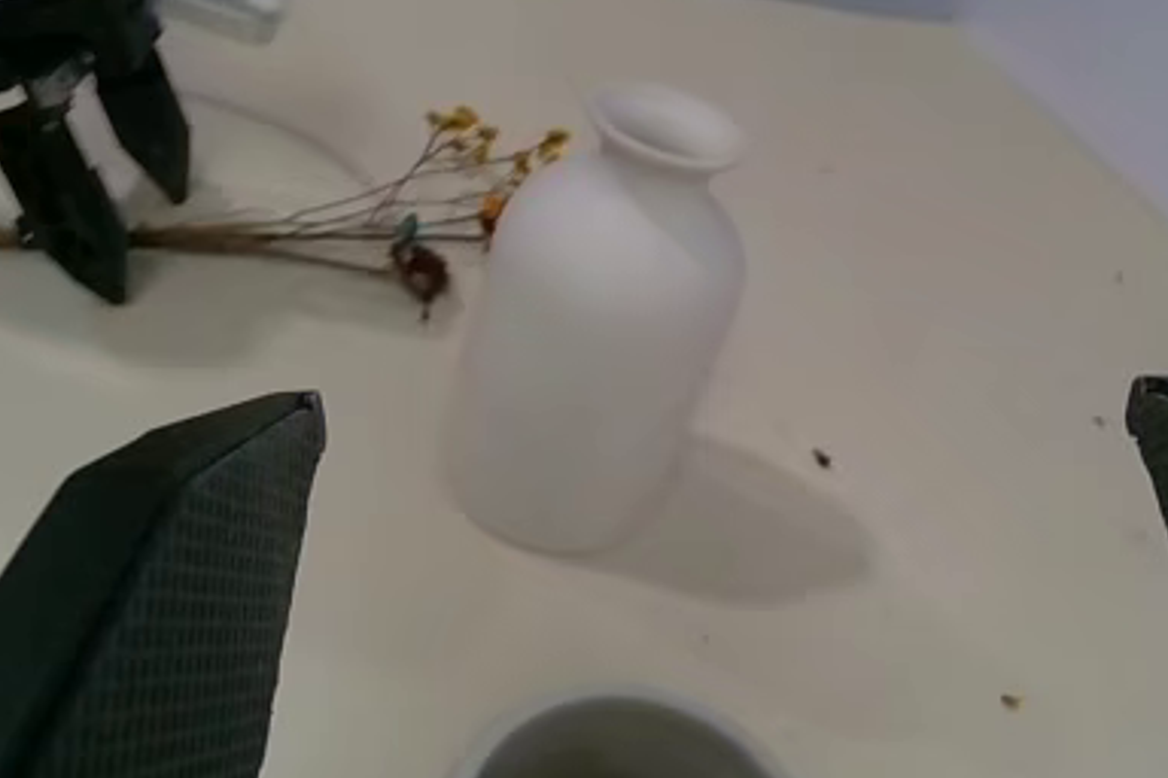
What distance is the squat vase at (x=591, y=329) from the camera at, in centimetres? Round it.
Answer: 34
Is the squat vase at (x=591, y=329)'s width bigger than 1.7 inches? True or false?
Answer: True.
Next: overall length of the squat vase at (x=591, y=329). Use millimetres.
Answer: 148
